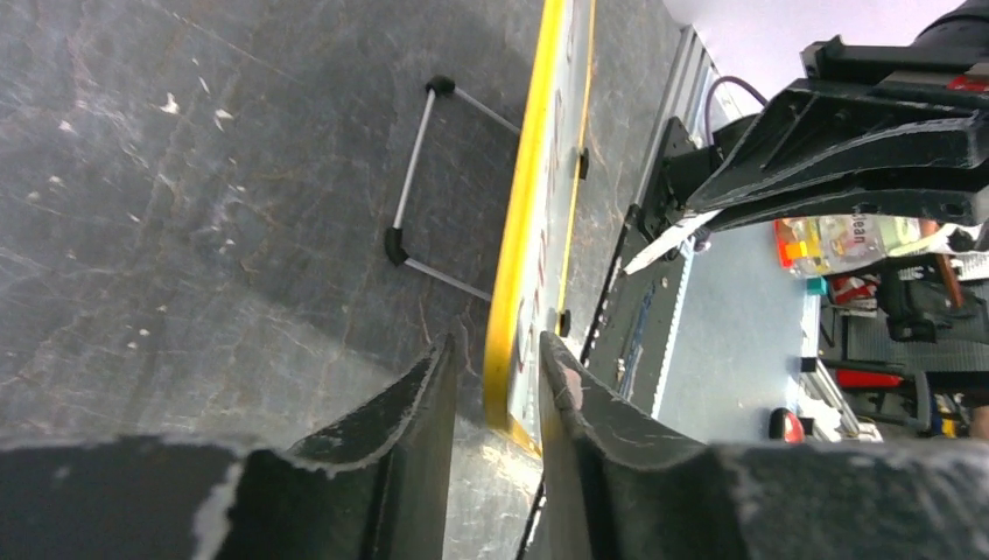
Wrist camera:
Q: Is the marker seen at (681, 230) on the left or right of the gripper as seen in the photo?
A: right
Q: How far ahead of the fingertips, along the approach axis, is the folding metal stand seen at (441, 88)? I need it in centimetres.
A: 27.9
Q: For alignment with the folding metal stand seen at (441, 88), is a rightward move of the end effector required?
A: No
Q: how far do I still have to push forward to be even with the marker seen at (681, 230)
I need it in centimetres.
A: 12.3
